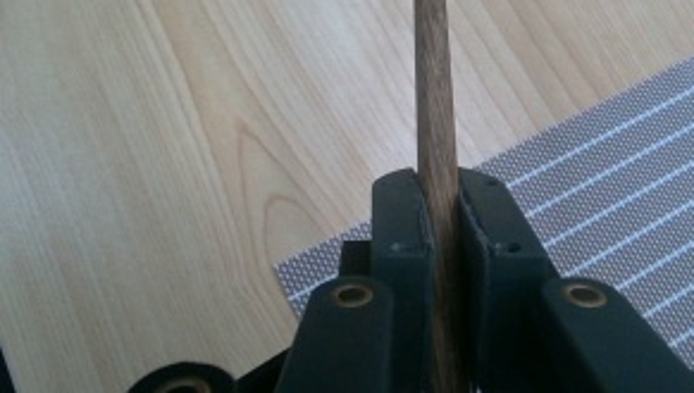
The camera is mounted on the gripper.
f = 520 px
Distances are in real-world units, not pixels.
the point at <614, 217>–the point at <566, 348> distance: 14.6cm
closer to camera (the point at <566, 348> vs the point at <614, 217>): the point at <566, 348>
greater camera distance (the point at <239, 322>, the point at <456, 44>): the point at <456, 44>
